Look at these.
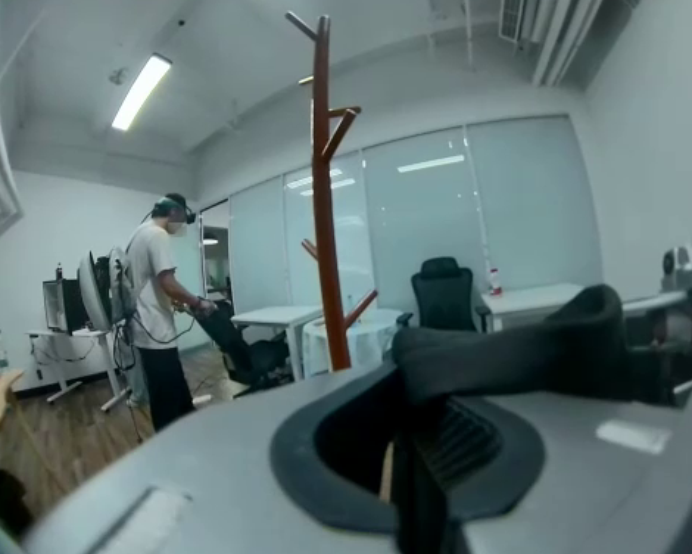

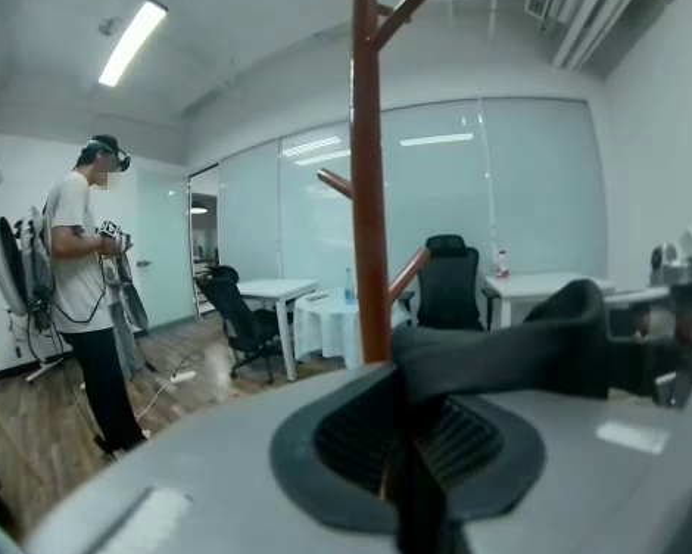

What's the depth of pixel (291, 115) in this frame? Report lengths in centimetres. Estimated at 226cm.
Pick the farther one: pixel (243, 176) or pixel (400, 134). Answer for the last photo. Pixel (243, 176), I'd say.
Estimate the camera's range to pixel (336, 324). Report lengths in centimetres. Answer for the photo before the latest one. Estimated at 36cm.
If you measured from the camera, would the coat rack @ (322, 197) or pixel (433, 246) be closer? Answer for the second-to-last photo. Looks like the coat rack @ (322, 197).
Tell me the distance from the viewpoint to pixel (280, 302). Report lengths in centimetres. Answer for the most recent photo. Somewhere near 178cm.
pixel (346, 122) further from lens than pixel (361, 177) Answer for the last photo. yes
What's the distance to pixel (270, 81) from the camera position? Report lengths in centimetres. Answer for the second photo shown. Its depth is about 233cm.
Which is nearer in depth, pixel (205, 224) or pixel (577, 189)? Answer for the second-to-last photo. The closer one is pixel (577, 189).
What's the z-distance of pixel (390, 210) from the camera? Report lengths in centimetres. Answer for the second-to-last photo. It's about 211cm away.
